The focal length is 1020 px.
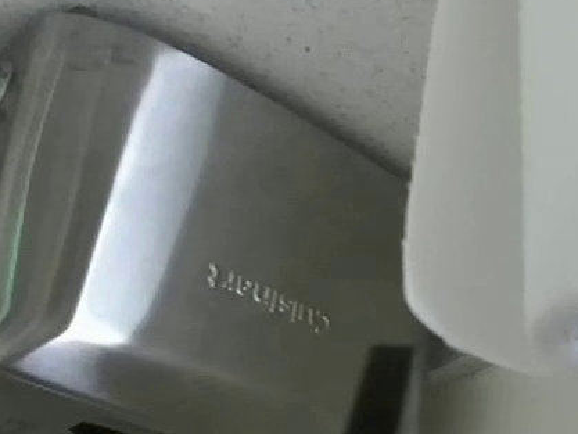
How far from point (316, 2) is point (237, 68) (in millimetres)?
70

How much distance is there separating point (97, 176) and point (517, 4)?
1.038ft

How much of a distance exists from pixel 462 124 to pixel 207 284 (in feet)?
1.002

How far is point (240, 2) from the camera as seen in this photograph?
53.6 centimetres

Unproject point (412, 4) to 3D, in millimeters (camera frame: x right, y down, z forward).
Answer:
(63, -108, 523)

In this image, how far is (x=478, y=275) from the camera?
0.193 m

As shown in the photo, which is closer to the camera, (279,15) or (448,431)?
(279,15)

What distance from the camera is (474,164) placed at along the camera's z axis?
0.201 metres

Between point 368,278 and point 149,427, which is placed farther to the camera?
point 368,278

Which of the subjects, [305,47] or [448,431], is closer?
[305,47]

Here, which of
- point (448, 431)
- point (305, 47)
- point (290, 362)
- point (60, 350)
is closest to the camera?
point (60, 350)

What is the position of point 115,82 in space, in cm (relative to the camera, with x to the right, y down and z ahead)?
(-8.1, -6.5, 52.6)

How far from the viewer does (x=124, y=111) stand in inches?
20.42

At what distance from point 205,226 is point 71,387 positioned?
4.00 inches

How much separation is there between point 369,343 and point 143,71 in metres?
0.180

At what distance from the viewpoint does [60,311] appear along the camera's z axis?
458mm

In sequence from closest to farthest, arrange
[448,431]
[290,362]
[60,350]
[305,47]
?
1. [60,350]
2. [290,362]
3. [305,47]
4. [448,431]

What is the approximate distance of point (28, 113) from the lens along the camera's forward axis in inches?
20.00

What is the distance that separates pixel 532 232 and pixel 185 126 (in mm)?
368

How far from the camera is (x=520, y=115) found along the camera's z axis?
19.6cm

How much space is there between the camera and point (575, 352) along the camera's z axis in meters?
0.183

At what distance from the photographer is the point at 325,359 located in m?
0.524

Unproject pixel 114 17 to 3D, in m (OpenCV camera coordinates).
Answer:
(-0.086, -0.102, 0.556)
